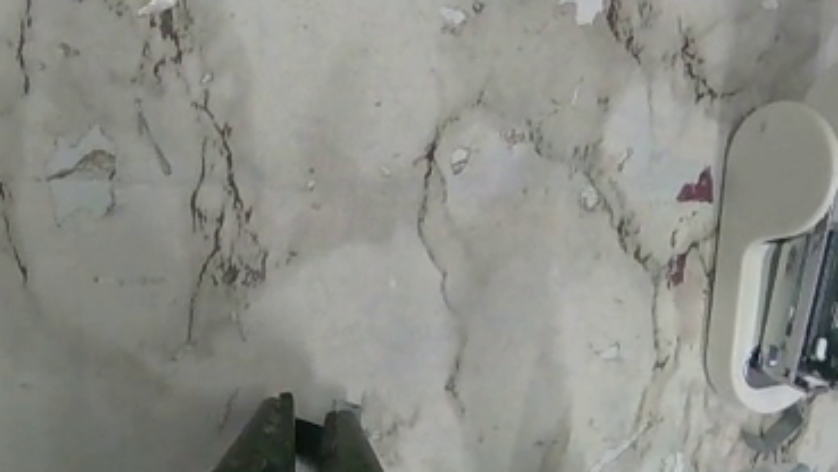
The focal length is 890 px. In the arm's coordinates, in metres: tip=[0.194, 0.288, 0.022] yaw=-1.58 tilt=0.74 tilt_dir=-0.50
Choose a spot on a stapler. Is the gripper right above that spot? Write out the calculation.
Stapler: at (825, 171)
Spot straight below the gripper: (293, 411)
Offset right in the picture ≈ 0.094 m
Offset up in the picture ≈ 0.040 m
Picture right, in the arm's axes = (cos(yaw), sin(yaw)) = (cos(-1.58), sin(-1.58)) = (-0.009, -1.000)
Picture up, in the arm's axes = (-sin(yaw), cos(yaw)) = (1.000, -0.009)
Move = offset right × picture right + offset up × picture up = 0.094 × (-0.009, -1.000) + 0.040 × (1.000, -0.009) = (0.039, -0.094) m
Goal = tip + move = (0.194, 0.288) + (0.039, -0.094) = (0.233, 0.194) m
Length of the move = √(0.039² + (-0.094)²) = 0.102 m
Lined up (within 0.02 m)? 0.102 ≥ 0.02, so no
